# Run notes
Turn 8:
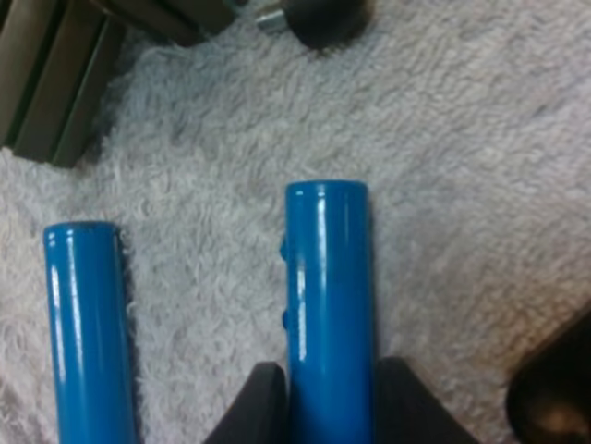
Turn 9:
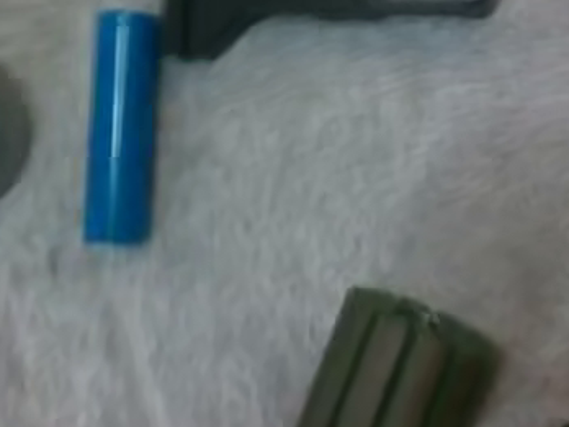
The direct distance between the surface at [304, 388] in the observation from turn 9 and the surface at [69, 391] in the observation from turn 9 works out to 7.3 cm.
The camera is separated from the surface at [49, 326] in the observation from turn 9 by 29.8 cm.
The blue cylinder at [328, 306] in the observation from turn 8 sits 9.6 cm from the camera.
